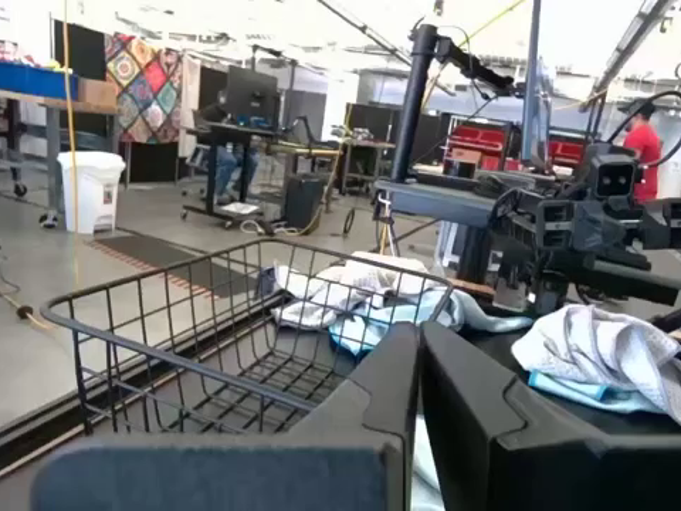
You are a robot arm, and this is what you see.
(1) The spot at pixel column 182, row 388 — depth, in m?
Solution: 0.435 m
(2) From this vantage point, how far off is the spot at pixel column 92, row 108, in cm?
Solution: 371.6 cm
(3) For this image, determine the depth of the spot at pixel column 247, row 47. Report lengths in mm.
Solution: 5470 mm
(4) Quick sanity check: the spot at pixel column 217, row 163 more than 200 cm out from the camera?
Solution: Yes
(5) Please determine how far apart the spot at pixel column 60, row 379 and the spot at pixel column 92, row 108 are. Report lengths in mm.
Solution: 2566 mm
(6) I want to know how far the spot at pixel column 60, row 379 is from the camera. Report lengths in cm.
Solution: 190.7 cm
